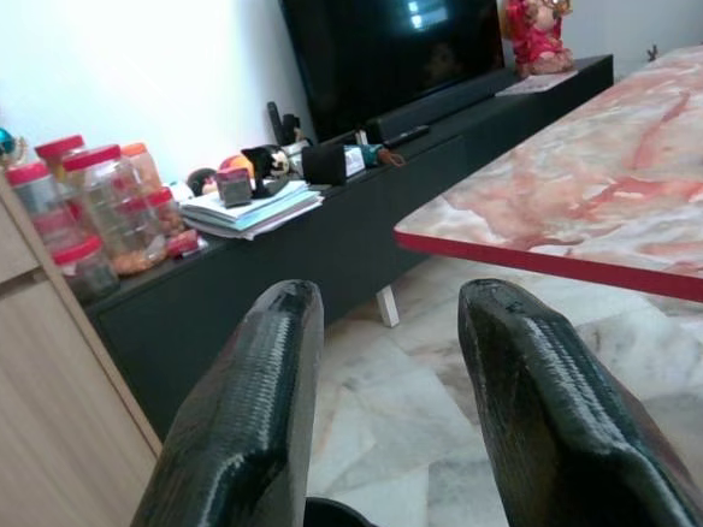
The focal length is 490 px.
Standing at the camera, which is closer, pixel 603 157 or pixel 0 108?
pixel 603 157

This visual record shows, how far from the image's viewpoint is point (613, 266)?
0.315 metres

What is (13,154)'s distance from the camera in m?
1.083

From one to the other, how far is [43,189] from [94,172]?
95 millimetres

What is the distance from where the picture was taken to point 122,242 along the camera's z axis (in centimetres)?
100.6

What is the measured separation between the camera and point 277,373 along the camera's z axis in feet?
0.213

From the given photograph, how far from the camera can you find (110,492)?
84.0 centimetres

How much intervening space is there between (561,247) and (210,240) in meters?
0.862

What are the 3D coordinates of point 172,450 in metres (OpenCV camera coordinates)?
(-0.021, 0.022, 0.058)

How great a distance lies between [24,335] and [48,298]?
0.059m

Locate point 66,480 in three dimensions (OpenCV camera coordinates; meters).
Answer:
(-0.453, 0.346, 0.792)

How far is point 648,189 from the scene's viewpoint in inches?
15.76

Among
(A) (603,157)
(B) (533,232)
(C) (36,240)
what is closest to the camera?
(B) (533,232)

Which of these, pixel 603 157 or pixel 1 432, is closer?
pixel 603 157

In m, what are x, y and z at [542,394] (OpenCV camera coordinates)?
(0.024, 0.017, 0.062)

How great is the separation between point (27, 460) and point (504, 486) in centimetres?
88.2

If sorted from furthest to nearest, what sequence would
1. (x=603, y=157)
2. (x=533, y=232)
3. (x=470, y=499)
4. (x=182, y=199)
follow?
1. (x=182, y=199)
2. (x=470, y=499)
3. (x=603, y=157)
4. (x=533, y=232)

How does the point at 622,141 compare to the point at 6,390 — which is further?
the point at 6,390

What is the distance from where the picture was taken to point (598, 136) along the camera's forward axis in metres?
0.564

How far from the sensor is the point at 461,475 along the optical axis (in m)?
1.031

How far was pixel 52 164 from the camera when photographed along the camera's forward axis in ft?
3.344

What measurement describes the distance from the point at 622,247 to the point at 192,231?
92.4 centimetres

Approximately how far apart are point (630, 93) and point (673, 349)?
29.95 inches
